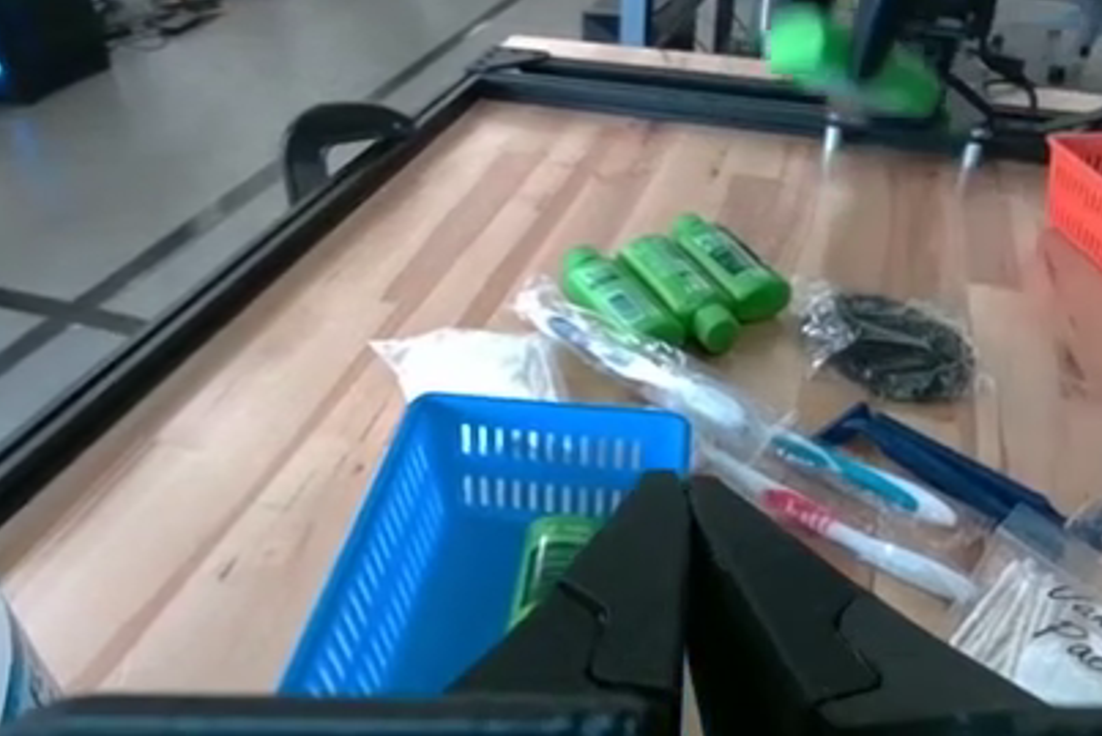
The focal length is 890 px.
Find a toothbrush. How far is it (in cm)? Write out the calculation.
Pixel: (920, 573)
Edges: (720, 471), (969, 596)
Apparent size = √((969 − 720)² + (596 − 471)²) = 279 px
Physical size ≈ 11.4 cm
Distance from the camera = focal length × physical size / apparent size = 890 × 11.4 / 279 = 36.4 cm
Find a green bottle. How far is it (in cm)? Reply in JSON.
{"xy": [756, 291], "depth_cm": 49.9}
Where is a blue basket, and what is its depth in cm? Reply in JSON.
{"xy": [496, 463], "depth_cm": 37.1}
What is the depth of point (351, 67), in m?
3.78
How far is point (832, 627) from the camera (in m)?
0.07
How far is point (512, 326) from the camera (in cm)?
51.2
